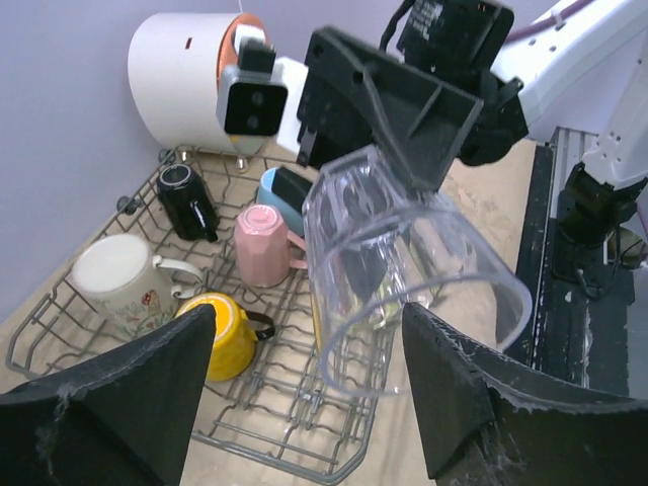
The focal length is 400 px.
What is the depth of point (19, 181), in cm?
57.0
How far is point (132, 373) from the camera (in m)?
0.084
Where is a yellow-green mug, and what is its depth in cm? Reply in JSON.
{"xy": [235, 343], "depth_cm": 48.0}
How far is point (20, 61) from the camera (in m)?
0.532
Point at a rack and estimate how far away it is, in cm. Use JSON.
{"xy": [275, 415], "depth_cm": 49.1}
